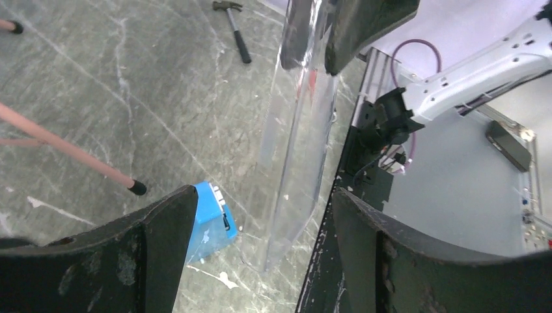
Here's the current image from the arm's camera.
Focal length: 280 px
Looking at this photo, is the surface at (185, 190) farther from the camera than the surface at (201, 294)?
No.
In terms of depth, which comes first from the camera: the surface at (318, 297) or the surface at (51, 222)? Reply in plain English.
the surface at (51, 222)
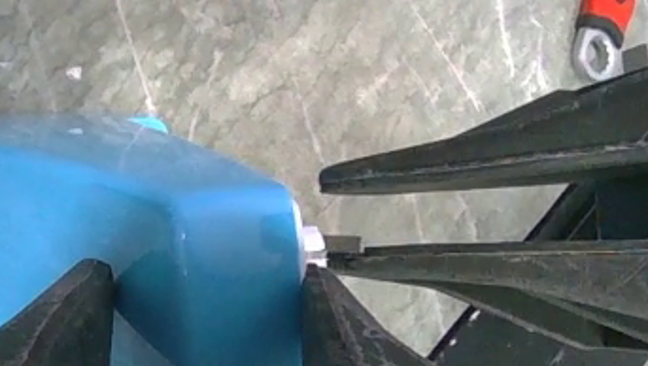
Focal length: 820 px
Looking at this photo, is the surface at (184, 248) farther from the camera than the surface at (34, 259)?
No.
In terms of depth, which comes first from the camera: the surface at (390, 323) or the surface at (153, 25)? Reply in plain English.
the surface at (153, 25)
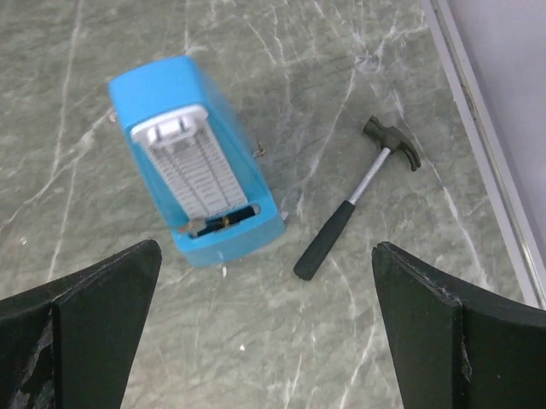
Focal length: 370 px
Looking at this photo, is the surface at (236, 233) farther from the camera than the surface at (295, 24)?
No.
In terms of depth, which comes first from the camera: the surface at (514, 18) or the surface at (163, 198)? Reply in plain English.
the surface at (163, 198)
